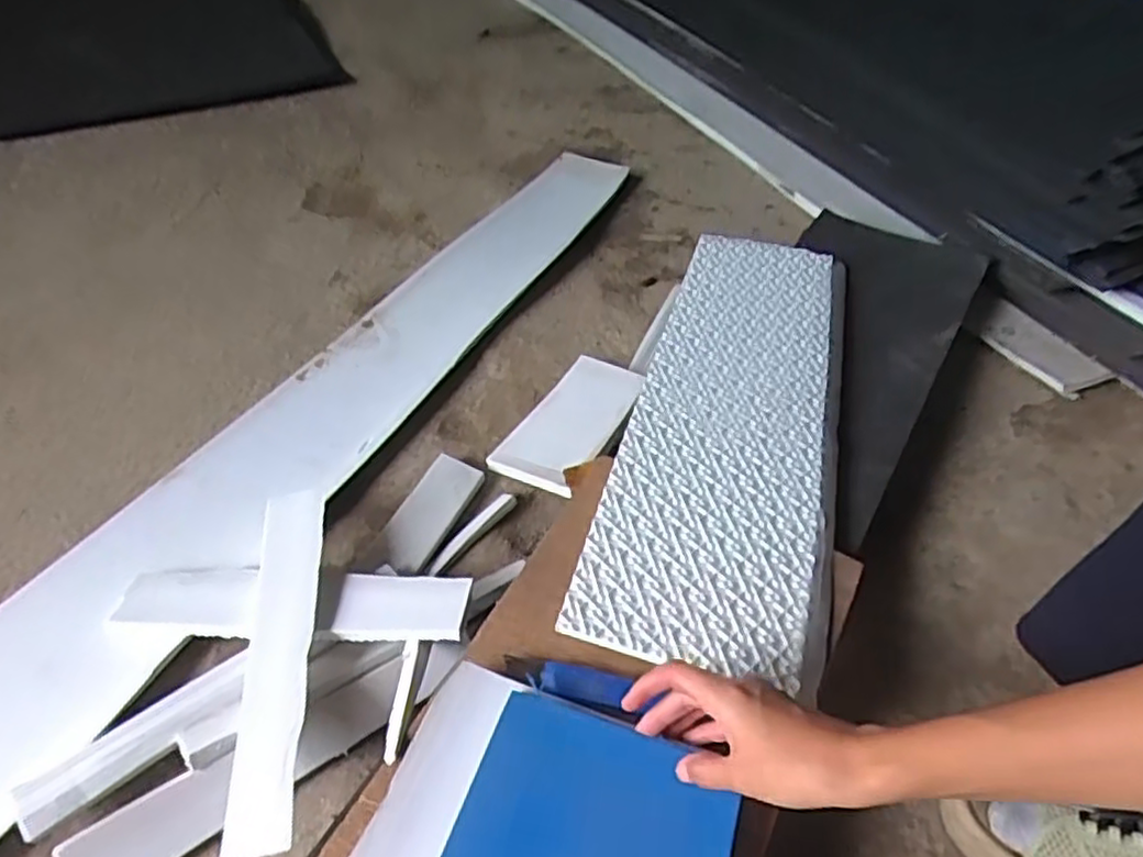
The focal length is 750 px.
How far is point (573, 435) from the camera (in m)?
0.732
